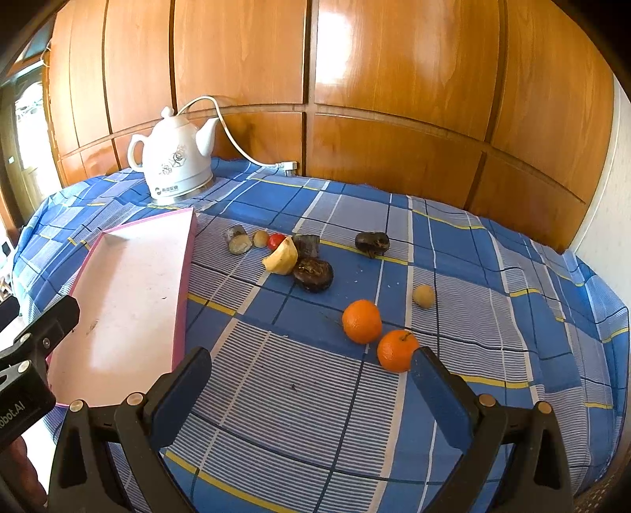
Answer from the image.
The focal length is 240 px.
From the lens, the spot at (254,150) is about 51.9cm away.
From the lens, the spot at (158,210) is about 40.0cm away.
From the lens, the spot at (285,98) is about 41.4cm away.
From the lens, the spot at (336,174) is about 51.1cm away.
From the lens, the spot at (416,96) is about 33.9cm away.
